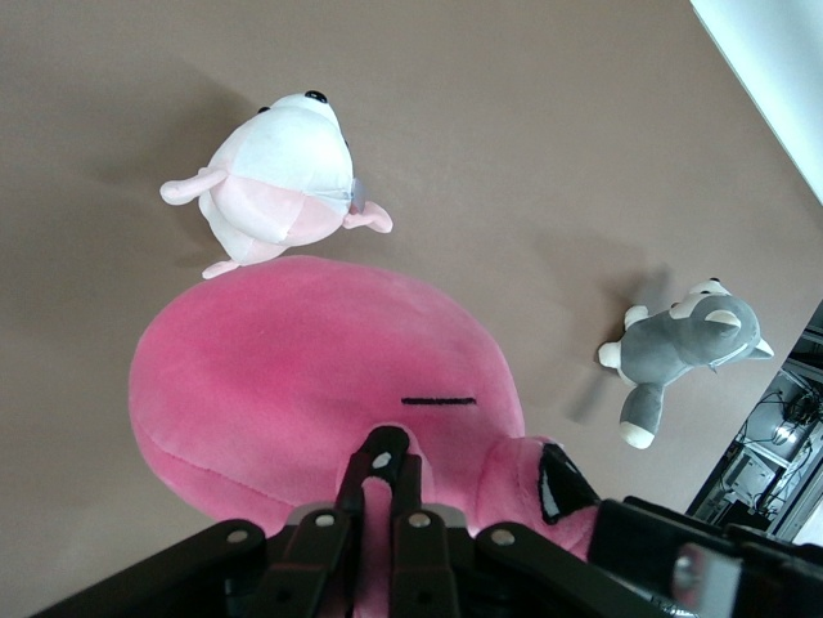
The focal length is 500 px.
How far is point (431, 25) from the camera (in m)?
0.503
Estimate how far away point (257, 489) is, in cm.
16.5
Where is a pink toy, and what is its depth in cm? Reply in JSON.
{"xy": [270, 370], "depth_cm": 18.6}
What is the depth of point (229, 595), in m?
0.107
